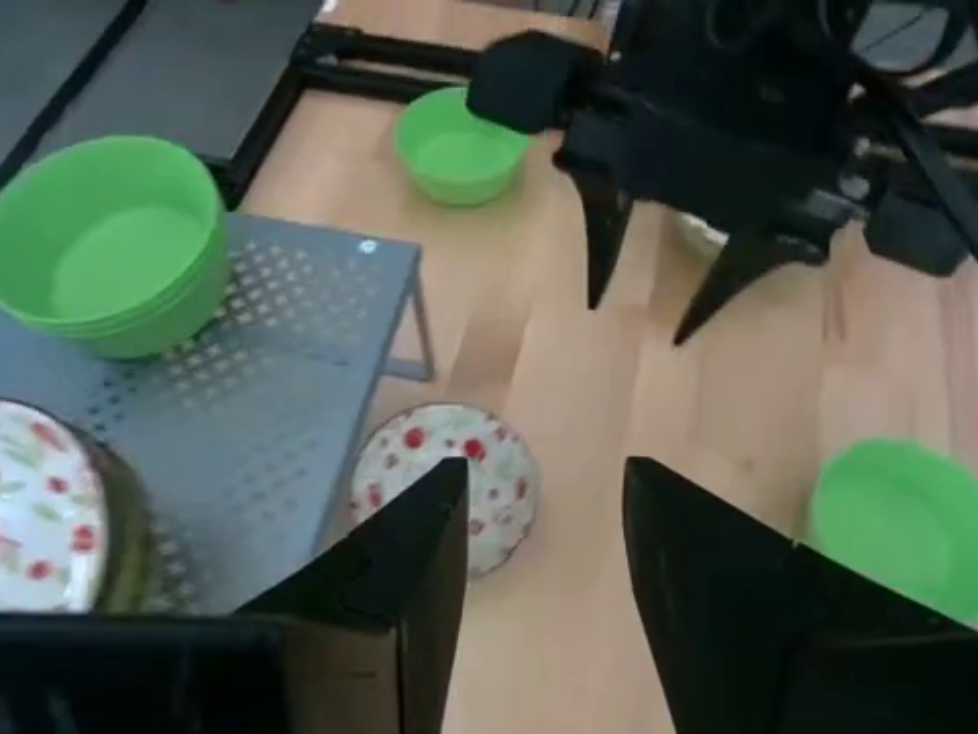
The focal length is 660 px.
The depth of the single patterned bowl @ (500, 490) is 465 mm.
In the gripper's own frame, the single patterned bowl @ (500, 490)'s up/down displacement from the approach line is 179 mm down.
